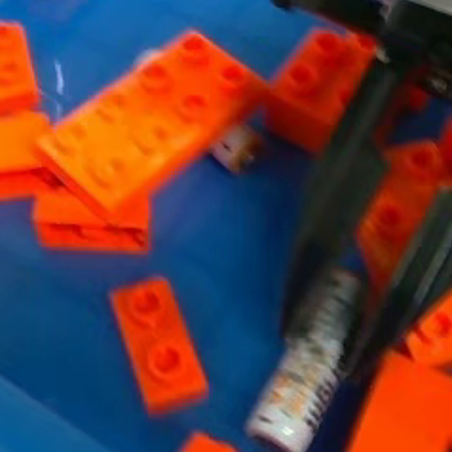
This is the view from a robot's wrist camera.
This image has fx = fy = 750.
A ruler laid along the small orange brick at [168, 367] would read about 30 mm.
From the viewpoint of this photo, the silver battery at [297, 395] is 168 mm away.
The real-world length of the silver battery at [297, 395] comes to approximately 46 mm.
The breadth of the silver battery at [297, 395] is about 13 mm.
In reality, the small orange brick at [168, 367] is 15 mm wide.
